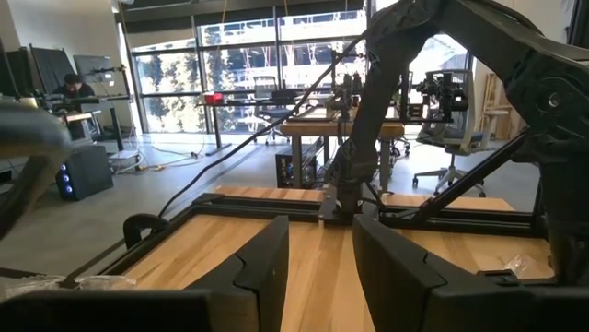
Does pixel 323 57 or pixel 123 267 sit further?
pixel 323 57

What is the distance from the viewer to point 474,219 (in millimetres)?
606

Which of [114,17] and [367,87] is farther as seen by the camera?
[114,17]

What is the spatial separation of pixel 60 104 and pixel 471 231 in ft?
14.013

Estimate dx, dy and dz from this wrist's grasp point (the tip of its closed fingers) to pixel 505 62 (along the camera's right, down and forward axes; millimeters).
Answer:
(186, -119, 167)

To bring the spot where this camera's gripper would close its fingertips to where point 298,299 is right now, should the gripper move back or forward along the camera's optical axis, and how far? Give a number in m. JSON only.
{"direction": "forward", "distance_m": 0.320}

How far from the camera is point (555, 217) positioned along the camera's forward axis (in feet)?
0.831

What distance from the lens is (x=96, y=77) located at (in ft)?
12.099

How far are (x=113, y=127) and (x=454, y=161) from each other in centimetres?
466.3

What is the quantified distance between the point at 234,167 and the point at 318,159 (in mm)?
1284

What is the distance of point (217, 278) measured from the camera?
0.200 ft

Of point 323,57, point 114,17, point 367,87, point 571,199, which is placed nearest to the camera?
point 571,199

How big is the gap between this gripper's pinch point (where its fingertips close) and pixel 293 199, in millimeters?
644

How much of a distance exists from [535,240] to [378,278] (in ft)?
2.055

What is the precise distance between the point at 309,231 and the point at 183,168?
383.3 cm

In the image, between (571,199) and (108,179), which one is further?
(108,179)

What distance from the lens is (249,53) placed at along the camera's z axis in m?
4.767

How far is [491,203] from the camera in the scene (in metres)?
0.672

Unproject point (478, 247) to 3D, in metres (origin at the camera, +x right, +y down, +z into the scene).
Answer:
(0.324, 0.140, 0.527)

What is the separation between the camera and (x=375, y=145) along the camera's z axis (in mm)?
561

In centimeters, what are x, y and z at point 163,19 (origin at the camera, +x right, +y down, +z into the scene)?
(-220.4, -246.3, 489.2)

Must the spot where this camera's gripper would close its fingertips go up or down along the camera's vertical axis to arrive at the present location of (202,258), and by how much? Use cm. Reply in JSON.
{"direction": "down", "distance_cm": 14.3}

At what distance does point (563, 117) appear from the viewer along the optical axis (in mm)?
233

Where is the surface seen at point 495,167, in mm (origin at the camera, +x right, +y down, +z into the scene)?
(361, -3, 535)

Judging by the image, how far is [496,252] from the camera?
51.3 cm

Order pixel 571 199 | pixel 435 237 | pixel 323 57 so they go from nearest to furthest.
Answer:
pixel 571 199
pixel 435 237
pixel 323 57

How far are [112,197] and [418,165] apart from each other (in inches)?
136.77
